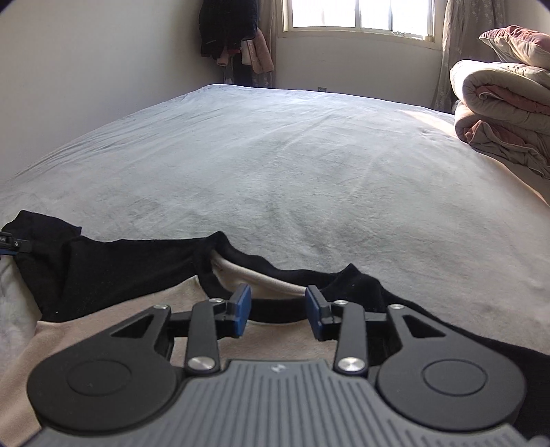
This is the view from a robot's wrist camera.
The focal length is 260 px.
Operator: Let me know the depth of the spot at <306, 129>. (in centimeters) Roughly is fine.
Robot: 61 cm from the camera.
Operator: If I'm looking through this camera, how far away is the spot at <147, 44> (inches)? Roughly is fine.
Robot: Depth: 58 in.
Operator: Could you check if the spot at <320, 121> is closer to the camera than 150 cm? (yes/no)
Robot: Yes.
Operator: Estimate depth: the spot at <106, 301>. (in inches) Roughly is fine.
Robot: Estimated at 8 in.
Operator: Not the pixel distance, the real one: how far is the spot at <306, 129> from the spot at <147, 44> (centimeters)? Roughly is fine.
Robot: About 187 cm, straight-line.
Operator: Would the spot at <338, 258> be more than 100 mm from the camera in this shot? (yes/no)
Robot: Yes.
